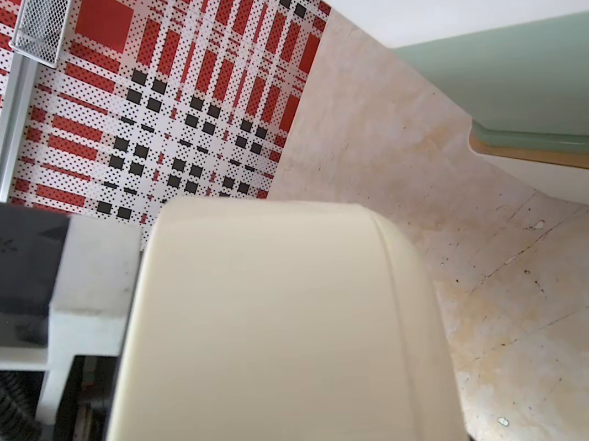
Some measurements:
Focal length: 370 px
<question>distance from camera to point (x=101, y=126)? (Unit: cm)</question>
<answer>about 62.9 cm</answer>
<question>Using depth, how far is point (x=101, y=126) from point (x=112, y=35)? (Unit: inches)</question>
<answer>about 5.4 in</answer>
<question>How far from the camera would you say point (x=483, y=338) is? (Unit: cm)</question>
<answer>about 30.6 cm</answer>
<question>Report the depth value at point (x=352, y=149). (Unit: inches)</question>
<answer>about 20.8 in</answer>
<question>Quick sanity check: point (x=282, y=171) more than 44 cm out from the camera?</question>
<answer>yes</answer>
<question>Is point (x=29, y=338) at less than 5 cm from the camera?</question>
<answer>no</answer>
